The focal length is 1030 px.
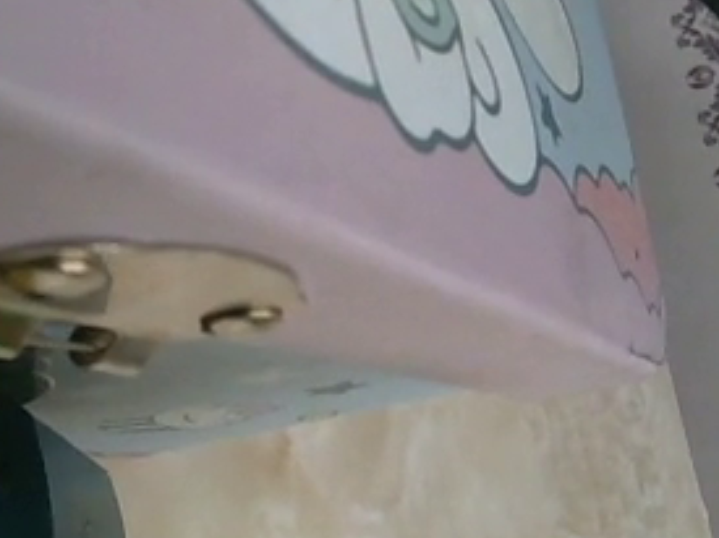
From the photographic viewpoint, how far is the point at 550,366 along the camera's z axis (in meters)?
0.09

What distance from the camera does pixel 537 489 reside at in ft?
0.98

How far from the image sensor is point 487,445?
270 millimetres

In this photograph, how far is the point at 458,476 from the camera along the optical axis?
249mm

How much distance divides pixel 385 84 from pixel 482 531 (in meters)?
0.21

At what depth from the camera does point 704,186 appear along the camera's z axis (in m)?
0.59

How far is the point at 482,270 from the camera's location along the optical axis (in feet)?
0.22

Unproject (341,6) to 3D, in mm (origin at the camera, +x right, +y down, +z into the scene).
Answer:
(-1, -15, 57)

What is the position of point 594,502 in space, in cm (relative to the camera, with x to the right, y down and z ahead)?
(7.7, 7.7, 34.4)

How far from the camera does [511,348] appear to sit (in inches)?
3.20

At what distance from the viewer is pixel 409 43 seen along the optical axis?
6.5cm
